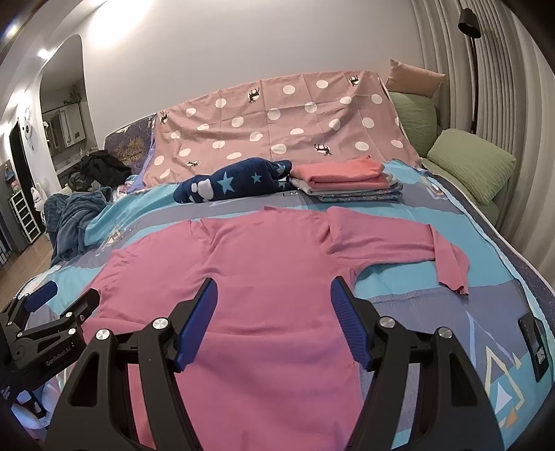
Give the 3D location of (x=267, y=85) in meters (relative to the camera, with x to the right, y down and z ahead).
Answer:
(-0.058, -0.815, 1.058)

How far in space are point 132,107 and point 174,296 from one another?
5.336ft

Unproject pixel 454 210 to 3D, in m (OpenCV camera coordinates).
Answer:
(0.494, -0.042, 0.445)

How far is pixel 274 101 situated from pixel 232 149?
1.279 feet

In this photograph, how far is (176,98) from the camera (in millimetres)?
1131

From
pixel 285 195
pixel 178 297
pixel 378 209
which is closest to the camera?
pixel 178 297

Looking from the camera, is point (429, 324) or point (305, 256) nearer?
point (429, 324)

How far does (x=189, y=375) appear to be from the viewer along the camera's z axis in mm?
166

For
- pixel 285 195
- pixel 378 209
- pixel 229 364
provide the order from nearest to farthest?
pixel 229 364, pixel 378 209, pixel 285 195

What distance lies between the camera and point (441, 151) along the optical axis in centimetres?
87.2

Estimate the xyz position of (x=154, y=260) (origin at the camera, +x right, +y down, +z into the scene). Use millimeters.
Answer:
(-226, 65, 345)

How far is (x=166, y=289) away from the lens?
28.0 centimetres

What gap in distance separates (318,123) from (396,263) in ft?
3.003

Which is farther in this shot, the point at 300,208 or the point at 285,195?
the point at 285,195

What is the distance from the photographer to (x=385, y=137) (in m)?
0.935

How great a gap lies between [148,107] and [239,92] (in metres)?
0.702

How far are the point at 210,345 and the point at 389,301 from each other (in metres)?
0.217

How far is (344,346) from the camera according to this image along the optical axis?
0.188m

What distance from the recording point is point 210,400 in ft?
0.469

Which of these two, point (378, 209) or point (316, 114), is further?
point (316, 114)

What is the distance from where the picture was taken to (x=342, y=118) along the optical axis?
3.191ft

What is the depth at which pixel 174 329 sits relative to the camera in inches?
2.71

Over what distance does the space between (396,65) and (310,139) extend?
2.486 feet
